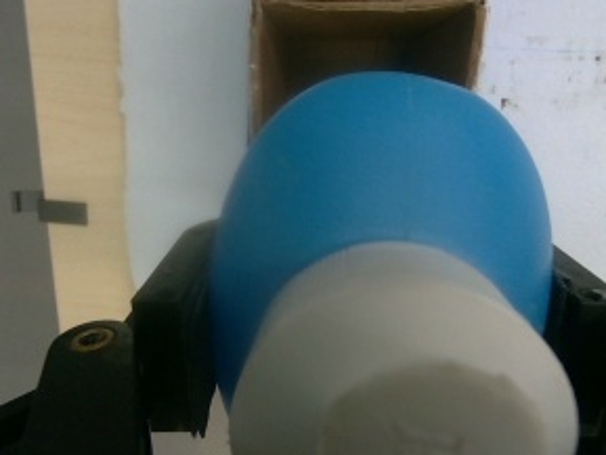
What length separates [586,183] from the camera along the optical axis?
0.366 metres

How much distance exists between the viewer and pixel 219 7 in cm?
34.9

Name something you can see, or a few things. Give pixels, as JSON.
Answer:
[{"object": "cap", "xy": [395, 384]}]

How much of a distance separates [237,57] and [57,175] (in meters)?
0.193

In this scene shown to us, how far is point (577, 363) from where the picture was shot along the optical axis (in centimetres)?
7.7

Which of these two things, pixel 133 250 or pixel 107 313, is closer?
pixel 133 250

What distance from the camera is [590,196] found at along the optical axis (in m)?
0.369

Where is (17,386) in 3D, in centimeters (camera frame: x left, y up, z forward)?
(74.0, -41.3, 119.4)

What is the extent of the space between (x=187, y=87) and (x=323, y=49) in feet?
0.371

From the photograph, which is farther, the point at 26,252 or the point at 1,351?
the point at 1,351

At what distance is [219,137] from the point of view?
1.229 feet

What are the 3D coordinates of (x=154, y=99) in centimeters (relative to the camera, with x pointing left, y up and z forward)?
(12.1, 10.5, 37.1)

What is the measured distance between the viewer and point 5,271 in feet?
3.621

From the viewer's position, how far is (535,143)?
1.179ft

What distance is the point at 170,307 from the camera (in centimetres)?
7.2

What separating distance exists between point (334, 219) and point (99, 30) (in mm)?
376

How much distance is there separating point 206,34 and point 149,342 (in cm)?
33.3
